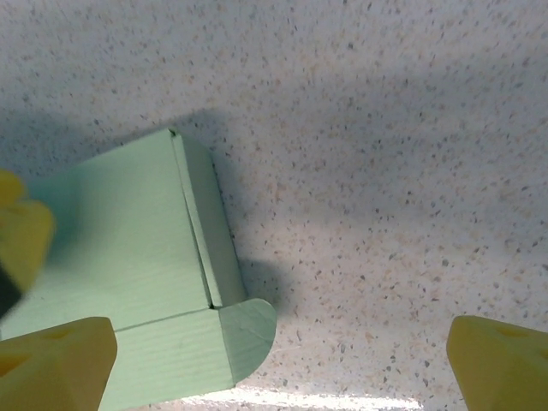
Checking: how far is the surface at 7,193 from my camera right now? The camera is 16.9 cm from the surface at 7,193.
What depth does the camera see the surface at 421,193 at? Roughly 19.5 cm.
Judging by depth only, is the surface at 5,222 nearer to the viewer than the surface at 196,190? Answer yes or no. yes
